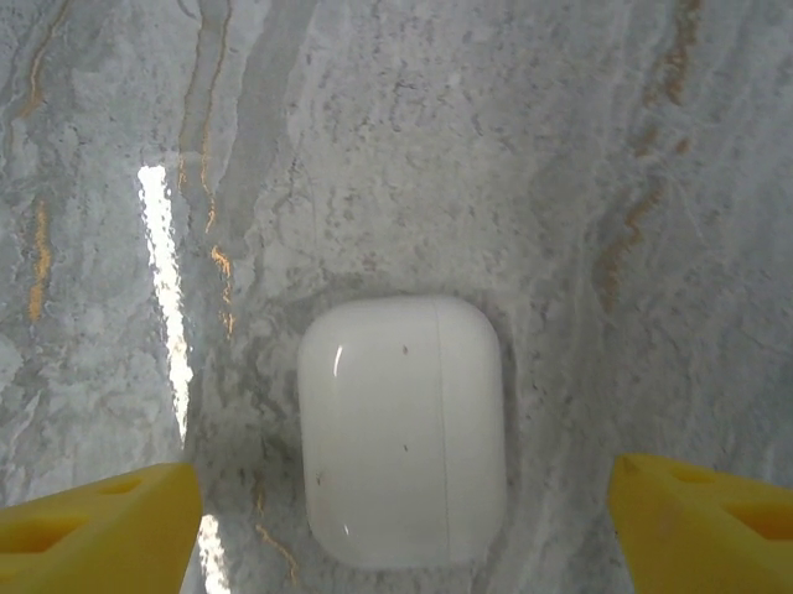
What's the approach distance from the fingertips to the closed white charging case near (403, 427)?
~7 millimetres.
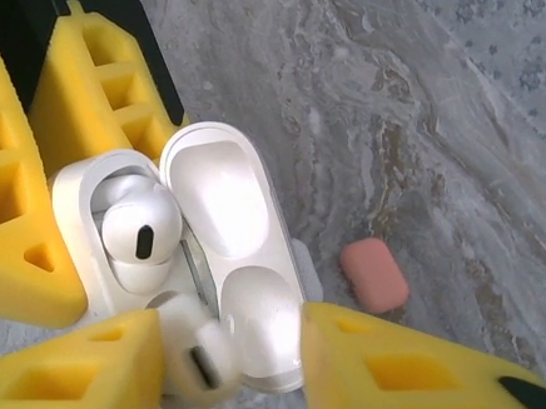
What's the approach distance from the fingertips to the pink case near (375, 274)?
~240 millimetres.
